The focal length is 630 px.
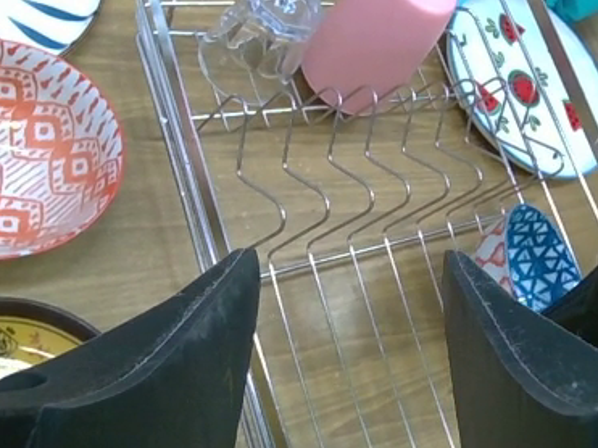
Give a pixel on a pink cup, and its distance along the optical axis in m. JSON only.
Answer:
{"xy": [374, 29], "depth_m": 0.403}

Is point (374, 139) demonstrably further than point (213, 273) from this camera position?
Yes

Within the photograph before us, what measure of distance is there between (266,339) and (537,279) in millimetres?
190

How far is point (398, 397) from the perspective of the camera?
433mm

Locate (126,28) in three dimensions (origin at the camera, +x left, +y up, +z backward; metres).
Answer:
(0.116, 0.133, -0.437)

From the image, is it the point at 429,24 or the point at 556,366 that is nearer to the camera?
the point at 556,366

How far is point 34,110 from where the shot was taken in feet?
1.219

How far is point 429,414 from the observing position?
1.447ft

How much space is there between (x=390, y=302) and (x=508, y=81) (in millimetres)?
264

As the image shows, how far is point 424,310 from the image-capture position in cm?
46.6

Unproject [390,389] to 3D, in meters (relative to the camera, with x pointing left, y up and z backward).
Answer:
(-0.064, -0.113, -0.435)

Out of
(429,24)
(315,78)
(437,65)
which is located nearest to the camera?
(429,24)

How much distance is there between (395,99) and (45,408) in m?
0.483

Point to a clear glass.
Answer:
[258, 33]

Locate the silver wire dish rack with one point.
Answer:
[163,33]

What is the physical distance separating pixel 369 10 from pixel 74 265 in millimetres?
236

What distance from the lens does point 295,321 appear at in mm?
421

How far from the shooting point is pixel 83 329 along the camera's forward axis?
35.2 cm

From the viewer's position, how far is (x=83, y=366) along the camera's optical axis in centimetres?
8.6

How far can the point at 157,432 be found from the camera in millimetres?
85
